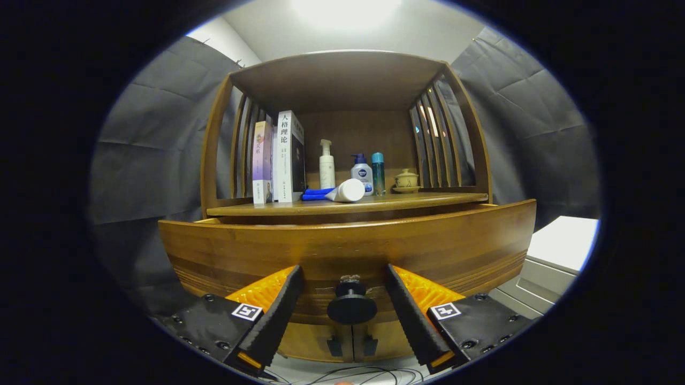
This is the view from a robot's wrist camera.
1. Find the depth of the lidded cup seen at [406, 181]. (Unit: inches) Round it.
19 in
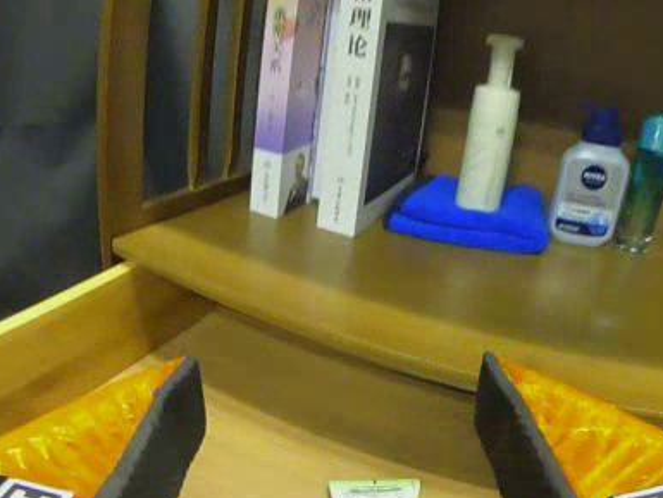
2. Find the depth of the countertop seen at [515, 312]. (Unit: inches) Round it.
14 in
